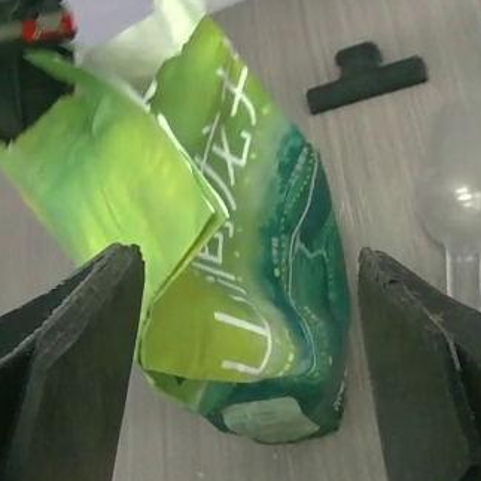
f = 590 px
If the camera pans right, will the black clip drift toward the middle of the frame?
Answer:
yes
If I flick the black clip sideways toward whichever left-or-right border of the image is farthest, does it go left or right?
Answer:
left
